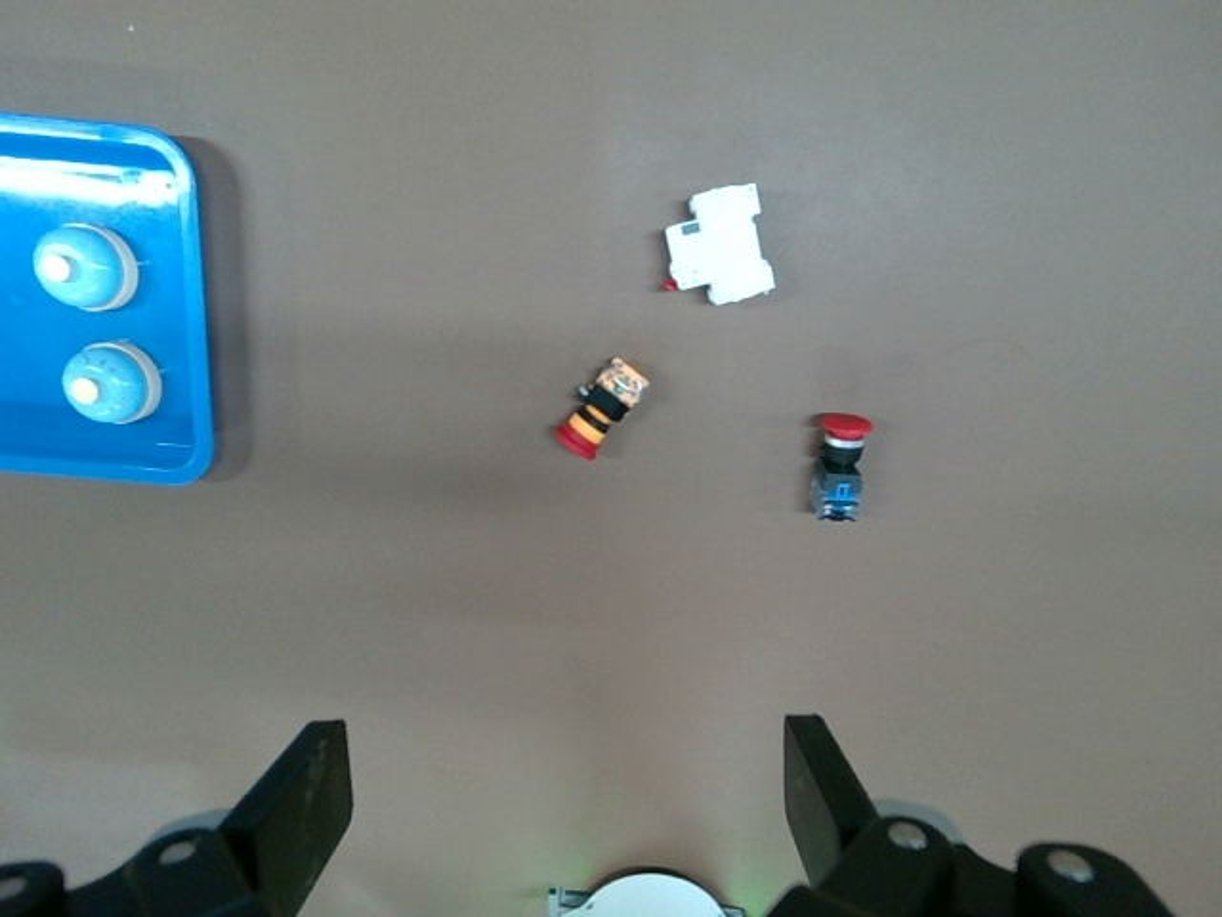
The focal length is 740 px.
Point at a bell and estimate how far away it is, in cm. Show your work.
Position in the image: (88, 266)
Edges: (86, 224), (86, 310)
Span in pixels = 310 − 224 = 86 px
Actual span ≈ 6.2 cm
Depth = focal length × actual span / span in pixels = 740 × 6.2 / 86 = 53.3 cm
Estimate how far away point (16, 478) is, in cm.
61.9
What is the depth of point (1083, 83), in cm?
50.8
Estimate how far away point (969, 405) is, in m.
0.571
